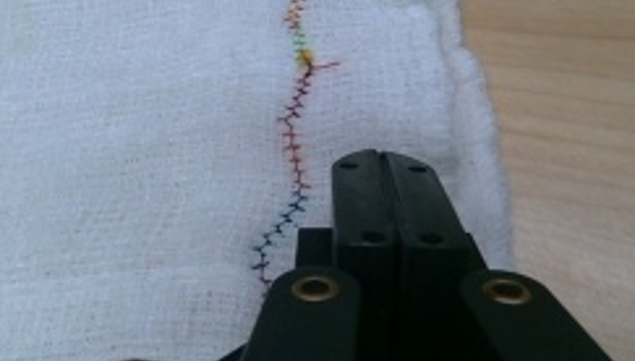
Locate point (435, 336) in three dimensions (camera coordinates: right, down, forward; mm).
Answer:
(16, 21, 75)

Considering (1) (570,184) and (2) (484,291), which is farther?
(1) (570,184)

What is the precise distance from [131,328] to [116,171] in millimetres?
46

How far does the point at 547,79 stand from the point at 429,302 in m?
0.087

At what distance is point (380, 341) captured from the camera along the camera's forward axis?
78mm

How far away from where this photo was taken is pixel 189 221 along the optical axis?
0.109m

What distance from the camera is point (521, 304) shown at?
6.5 centimetres

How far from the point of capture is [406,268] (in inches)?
2.90

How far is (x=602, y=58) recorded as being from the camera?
5.52 inches

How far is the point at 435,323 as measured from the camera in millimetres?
75

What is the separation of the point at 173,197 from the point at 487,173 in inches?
2.55

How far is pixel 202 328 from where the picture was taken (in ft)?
0.321

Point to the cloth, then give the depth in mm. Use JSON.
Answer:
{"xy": [43, 129], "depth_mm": 138}

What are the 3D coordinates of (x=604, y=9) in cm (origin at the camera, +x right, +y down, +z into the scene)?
(7.3, -4.4, 14.2)

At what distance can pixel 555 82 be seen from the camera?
0.453 ft

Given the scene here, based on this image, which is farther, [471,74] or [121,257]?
[471,74]

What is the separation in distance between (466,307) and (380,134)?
0.053 meters

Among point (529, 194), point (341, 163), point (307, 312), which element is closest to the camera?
point (307, 312)
